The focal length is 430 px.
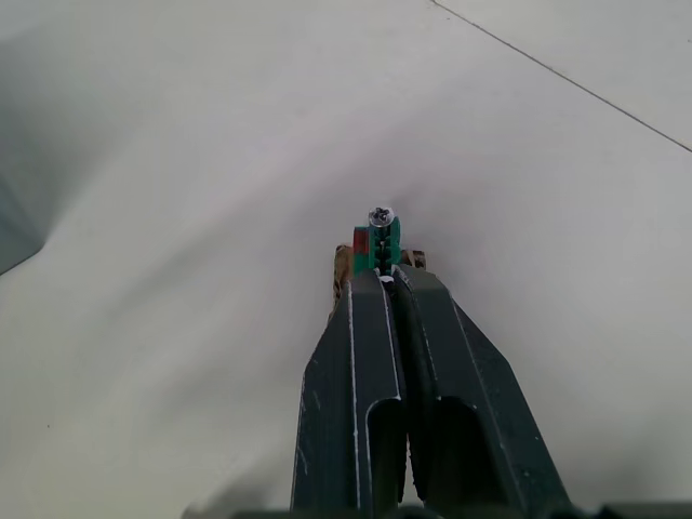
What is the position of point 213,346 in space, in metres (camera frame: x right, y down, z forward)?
(-0.038, 0.026, 0.119)

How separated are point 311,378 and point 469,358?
0.95 inches

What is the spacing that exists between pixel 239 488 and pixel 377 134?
12.3 cm

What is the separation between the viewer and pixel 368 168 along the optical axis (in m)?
0.150

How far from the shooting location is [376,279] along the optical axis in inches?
3.35

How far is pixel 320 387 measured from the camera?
62 mm

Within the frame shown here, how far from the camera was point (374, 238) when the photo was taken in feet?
0.355

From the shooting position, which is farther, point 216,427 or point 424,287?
point 216,427

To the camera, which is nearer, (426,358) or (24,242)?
(426,358)

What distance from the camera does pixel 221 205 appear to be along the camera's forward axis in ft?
0.469

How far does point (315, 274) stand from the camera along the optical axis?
13.0cm

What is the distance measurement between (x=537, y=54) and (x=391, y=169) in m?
0.097

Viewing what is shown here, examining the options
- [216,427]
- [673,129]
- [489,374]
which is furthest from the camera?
[673,129]

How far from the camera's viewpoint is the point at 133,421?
0.359ft

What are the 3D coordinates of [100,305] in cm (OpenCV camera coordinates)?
(-7.4, 1.5, 12.6)

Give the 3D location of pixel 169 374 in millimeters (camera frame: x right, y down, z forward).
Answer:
(-49, 33, 115)

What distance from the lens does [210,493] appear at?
0.334 ft

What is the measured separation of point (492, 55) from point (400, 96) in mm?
50

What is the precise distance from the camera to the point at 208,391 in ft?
0.370

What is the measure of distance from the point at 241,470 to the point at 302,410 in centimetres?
5.7

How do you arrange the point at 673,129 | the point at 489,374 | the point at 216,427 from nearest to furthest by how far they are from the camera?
the point at 489,374, the point at 216,427, the point at 673,129

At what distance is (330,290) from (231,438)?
48 millimetres

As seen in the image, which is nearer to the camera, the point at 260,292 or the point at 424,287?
the point at 424,287
